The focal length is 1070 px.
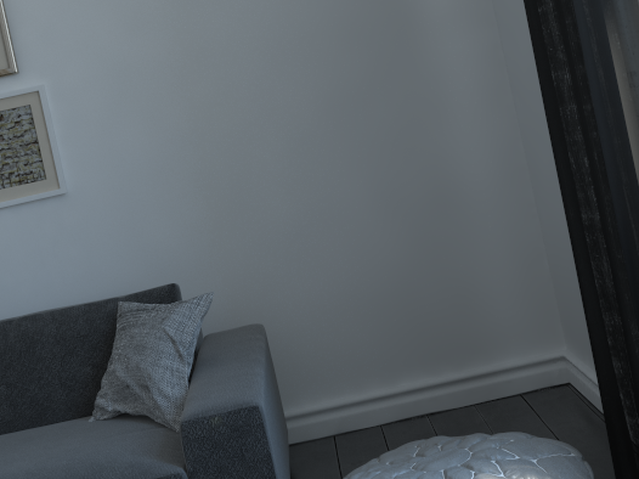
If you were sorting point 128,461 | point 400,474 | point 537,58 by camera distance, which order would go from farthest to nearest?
point 128,461 → point 537,58 → point 400,474

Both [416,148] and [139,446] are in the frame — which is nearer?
[139,446]

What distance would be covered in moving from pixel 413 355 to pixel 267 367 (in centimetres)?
76

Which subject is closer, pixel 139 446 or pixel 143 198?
pixel 139 446

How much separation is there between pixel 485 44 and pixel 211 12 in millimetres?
1006

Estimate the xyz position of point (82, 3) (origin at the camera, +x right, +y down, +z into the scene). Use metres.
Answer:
(-0.86, -0.86, 3.79)

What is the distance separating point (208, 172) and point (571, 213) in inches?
60.7

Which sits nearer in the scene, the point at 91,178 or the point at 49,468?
the point at 49,468

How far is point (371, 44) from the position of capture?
386 cm

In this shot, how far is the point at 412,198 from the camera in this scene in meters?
3.94

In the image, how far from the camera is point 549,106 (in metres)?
2.74

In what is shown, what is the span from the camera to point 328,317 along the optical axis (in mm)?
3980

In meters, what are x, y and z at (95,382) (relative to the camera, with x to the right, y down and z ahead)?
(-0.72, 0.46, 3.51)

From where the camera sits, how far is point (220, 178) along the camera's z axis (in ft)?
12.8

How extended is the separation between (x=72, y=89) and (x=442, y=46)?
1.36 m

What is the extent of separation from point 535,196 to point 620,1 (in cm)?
185

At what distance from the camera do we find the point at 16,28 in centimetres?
379

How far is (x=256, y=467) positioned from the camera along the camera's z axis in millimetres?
2839

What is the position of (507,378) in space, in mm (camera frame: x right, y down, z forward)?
(683, 500, 4017)

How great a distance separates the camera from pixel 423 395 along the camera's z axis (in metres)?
4.01

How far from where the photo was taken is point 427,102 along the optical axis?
12.8 feet

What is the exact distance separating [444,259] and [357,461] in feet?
2.59

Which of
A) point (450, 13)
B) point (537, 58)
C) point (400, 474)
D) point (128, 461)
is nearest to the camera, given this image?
point (400, 474)
